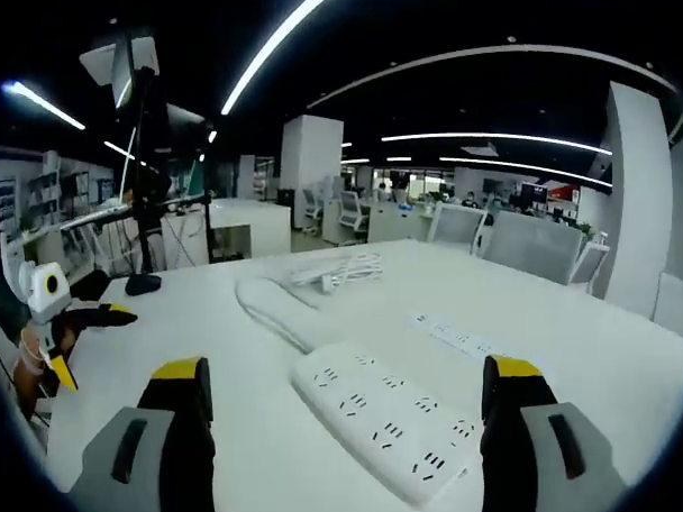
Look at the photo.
I need to know which of the power strip near (388, 418) and the spot at pixel (320, 391) is farther from the camera.
The spot at pixel (320, 391).
Depth to the spot at pixel (395, 142), please. Answer in centimetres. No need to be exact.
460 cm.
i need the depth for the spot at pixel (144, 291)
Answer in centimetres. No need to be exact.
39 cm.
